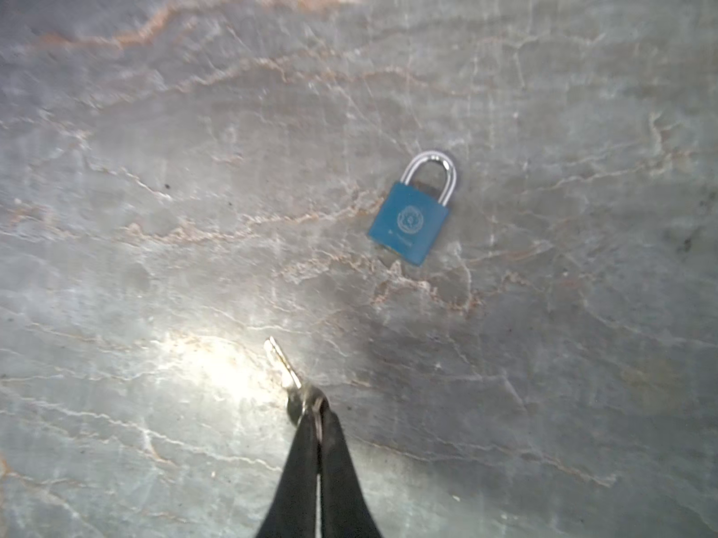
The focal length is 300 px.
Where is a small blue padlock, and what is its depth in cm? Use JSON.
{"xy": [412, 215], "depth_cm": 11.9}
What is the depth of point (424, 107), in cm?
13.0
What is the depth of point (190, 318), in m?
0.143
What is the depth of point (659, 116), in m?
0.118
